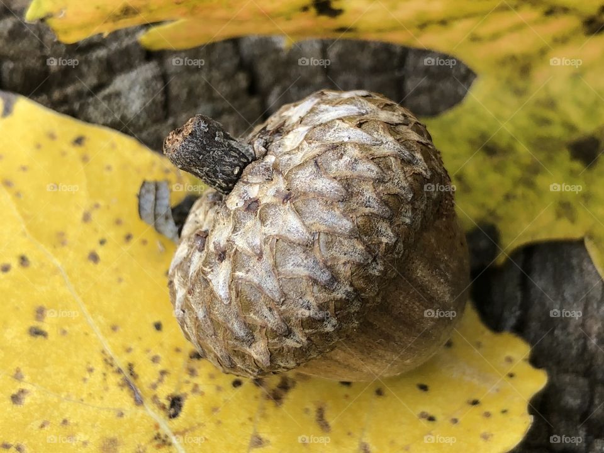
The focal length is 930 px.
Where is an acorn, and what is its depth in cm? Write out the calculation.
Pixel: (319, 241)
Endpoints: (181, 238), (465, 243)
Apparent size = sqrt((465 - 181)^2 + (243 - 238)^2) = 284 px
Physical size ≈ 2.0 cm
Distance = focal length * physical size / apparent size = 930 * 2.0 / 284 = 6.5 cm
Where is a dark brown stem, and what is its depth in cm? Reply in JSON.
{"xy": [208, 153], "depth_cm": 6.6}
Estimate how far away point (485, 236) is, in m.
0.080
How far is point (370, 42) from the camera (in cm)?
8.3
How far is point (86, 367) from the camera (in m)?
0.077
